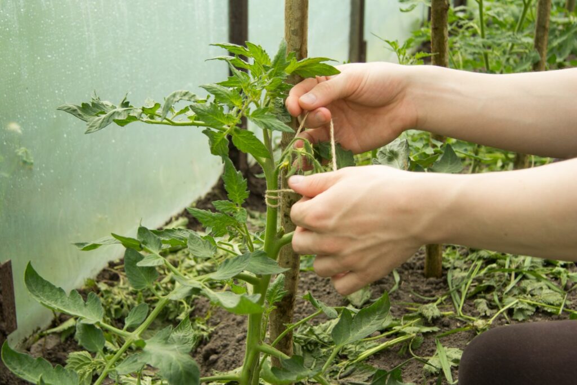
How much distance separates the camera from the green leaf seen at (62,298) in m? -> 0.802m
